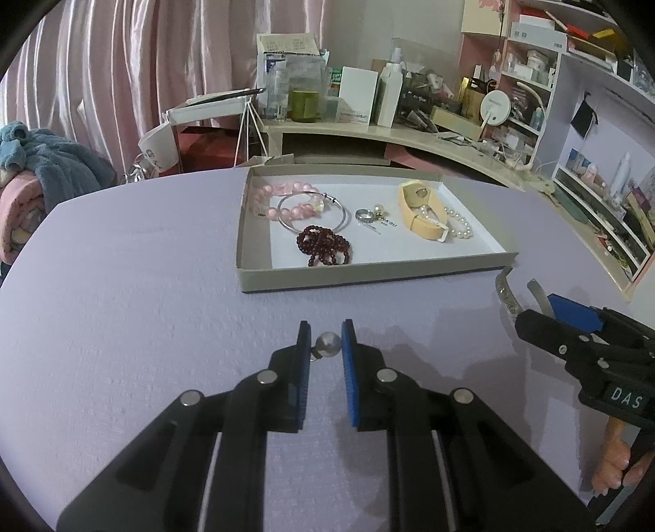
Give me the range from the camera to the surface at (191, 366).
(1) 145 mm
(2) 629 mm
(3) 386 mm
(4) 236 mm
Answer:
1
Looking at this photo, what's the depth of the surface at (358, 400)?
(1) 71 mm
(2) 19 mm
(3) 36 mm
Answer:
1
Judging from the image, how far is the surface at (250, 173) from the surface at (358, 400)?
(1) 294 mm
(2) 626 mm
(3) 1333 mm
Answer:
1
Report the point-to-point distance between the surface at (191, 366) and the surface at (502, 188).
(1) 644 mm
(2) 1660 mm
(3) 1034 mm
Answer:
1
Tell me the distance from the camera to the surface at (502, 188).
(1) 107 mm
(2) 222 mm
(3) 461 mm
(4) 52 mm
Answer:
3
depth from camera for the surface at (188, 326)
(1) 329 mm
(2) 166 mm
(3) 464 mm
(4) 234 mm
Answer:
2
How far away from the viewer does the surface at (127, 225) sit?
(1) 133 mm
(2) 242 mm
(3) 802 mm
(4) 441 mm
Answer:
2
